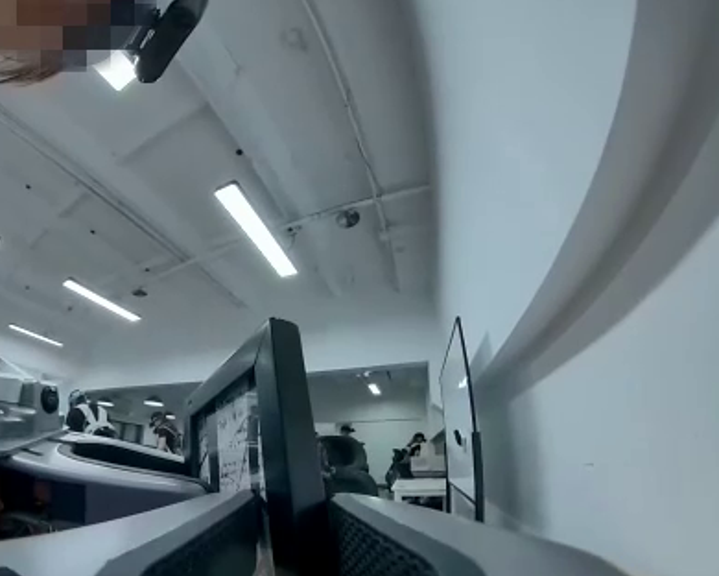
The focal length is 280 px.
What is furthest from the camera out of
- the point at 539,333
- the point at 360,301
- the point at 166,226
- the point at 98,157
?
the point at 360,301

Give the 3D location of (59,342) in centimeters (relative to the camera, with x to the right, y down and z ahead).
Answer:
(-661.9, 83.0, 391.9)

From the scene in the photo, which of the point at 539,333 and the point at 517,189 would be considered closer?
the point at 517,189

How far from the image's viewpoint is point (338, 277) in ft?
11.984

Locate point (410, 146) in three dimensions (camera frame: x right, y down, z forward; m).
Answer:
(0.406, -1.074, 2.134)

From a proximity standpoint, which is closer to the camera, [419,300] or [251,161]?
[251,161]

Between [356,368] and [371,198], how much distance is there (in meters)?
2.069

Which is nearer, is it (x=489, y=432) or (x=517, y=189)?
(x=517, y=189)

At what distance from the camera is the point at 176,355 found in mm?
3951

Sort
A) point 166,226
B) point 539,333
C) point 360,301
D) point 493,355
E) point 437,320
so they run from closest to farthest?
point 539,333 < point 493,355 < point 166,226 < point 437,320 < point 360,301

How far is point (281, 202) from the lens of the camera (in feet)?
8.348

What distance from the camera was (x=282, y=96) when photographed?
1798 millimetres

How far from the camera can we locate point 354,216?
2409 millimetres

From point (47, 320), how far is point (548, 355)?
768.5 cm

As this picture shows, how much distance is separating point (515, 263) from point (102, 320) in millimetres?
6473

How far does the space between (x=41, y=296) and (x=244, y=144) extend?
16.354ft

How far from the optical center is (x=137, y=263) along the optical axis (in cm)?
308.8

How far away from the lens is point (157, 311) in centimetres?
408.4

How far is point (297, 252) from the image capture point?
3.180 m

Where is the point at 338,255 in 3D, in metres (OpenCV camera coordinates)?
(-0.242, -0.382, 3.322)

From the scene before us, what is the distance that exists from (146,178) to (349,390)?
4.365 m

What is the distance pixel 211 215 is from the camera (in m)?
2.670

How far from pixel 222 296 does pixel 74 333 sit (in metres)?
4.345
